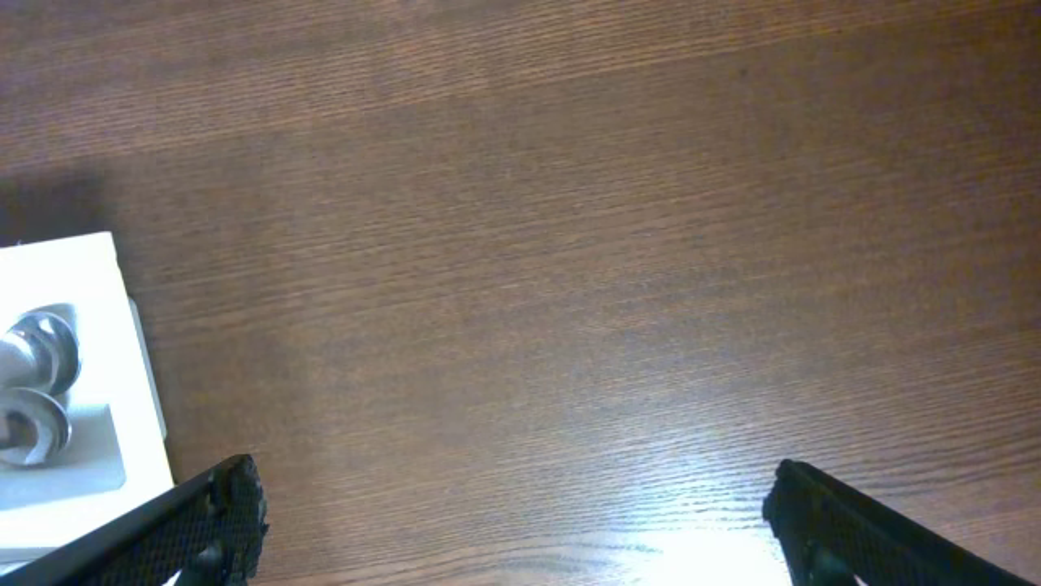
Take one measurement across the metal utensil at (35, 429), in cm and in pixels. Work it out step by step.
Physical size ~ 3.5 cm
Endpoints: (35, 391), (35, 464)
Apparent size = 464 - 391 = 73 px
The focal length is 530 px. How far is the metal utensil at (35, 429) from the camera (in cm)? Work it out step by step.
Depth = focal length * physical size / apparent size = 530 * 3.5 / 73 = 25.4 cm
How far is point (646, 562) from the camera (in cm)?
30.2
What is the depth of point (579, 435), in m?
0.298
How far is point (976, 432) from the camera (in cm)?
30.8
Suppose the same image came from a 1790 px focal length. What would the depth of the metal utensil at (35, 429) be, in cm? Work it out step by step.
Depth = focal length * physical size / apparent size = 1790 * 3.5 / 73 = 85.8 cm
